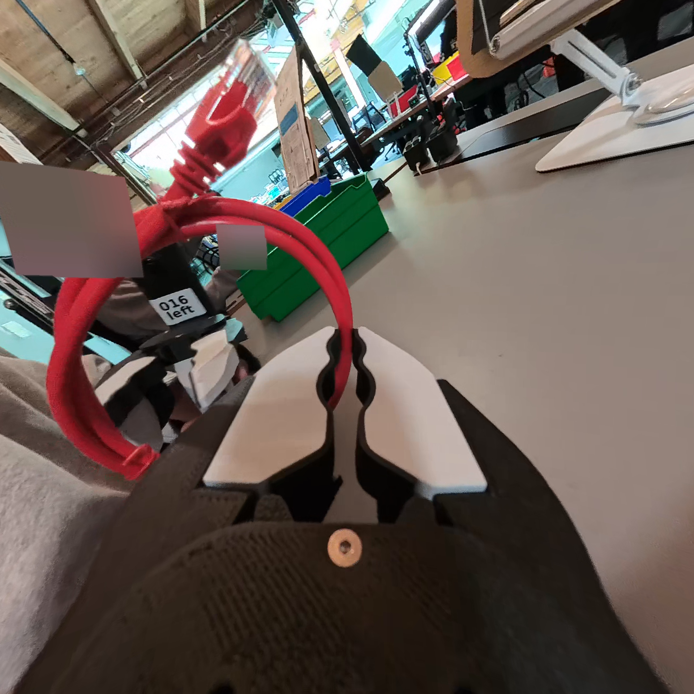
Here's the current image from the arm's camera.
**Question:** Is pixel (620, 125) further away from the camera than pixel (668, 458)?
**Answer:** yes

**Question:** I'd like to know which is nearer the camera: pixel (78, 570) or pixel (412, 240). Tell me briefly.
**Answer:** Pixel (78, 570) is in front.

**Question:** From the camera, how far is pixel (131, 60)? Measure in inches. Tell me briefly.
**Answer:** Roughly 151.6 inches.

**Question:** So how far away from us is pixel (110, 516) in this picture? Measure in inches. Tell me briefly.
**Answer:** I'd estimate 9.3 inches.

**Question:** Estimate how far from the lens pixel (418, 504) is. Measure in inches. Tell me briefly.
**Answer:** It's 2.4 inches away.

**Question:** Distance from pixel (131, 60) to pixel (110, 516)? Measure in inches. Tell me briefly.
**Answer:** Roughly 234.7 inches in a straight line.

